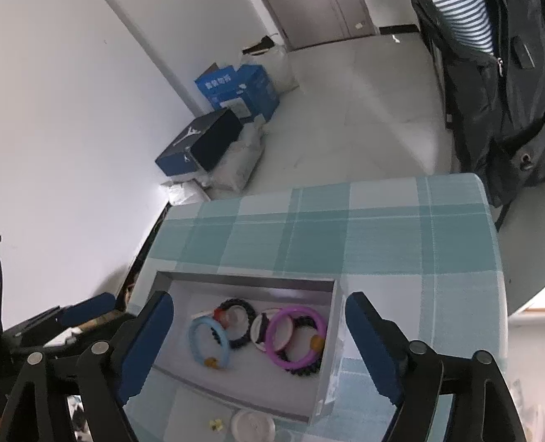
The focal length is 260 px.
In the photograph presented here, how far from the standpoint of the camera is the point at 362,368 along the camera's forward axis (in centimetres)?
17.0

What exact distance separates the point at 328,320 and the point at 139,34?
140.8 centimetres

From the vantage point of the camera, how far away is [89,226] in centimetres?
81.5

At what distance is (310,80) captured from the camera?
146.3 cm

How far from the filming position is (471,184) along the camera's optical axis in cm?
20.7

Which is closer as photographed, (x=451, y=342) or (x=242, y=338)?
(x=451, y=342)

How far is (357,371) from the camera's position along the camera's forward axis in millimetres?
170

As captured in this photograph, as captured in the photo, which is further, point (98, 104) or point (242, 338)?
point (98, 104)

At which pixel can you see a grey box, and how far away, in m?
[326,384], 0.135 m

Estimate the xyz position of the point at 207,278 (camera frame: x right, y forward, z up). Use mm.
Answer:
(-57, 219, -51)

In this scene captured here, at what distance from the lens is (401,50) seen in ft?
4.335

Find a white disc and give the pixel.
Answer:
(252, 426)

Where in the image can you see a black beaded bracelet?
(235, 325)

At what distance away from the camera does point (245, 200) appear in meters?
0.338

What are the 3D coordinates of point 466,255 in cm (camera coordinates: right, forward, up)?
(17.2, 17.7, -3.0)

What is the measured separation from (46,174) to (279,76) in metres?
1.312

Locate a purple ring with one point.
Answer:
(297, 337)

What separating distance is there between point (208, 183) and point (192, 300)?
0.857 meters

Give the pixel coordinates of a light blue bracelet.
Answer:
(208,342)

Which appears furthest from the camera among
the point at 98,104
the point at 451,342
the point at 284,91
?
the point at 284,91

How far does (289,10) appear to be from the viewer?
5.556ft

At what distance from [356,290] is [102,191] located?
1010 mm
